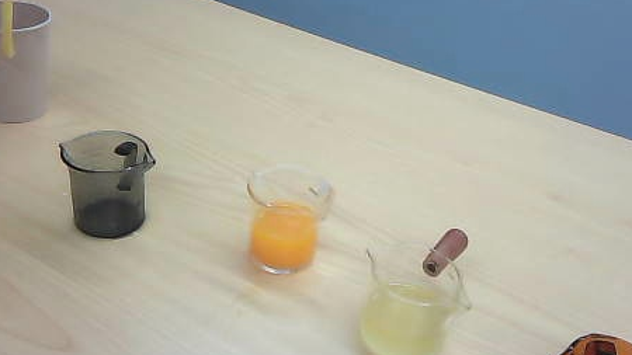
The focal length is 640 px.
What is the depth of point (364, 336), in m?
0.426
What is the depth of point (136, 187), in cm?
46.7
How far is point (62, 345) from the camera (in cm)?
38.7
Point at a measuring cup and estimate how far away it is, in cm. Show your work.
Pixel: (108, 162)
Opposite edges: (102, 131), (123, 234)
Apparent span = √((123 − 102)² + (234 − 131)²) = 105 px
Real span ≈ 8.0 cm
Depth = focal length × real span / apparent span = 640 × 8.0 / 105 = 48.8 cm
